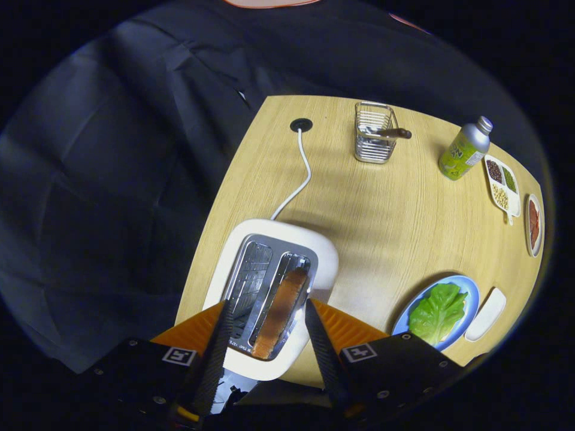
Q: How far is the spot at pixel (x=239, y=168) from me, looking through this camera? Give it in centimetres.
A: 46.1 centimetres
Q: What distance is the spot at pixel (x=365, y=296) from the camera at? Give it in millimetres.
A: 299 millimetres
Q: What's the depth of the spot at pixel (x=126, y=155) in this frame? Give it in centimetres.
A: 40.4 centimetres
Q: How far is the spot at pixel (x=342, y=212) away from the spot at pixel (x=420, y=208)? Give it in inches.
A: 6.4 inches
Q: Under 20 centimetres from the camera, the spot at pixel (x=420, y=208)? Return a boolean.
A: False
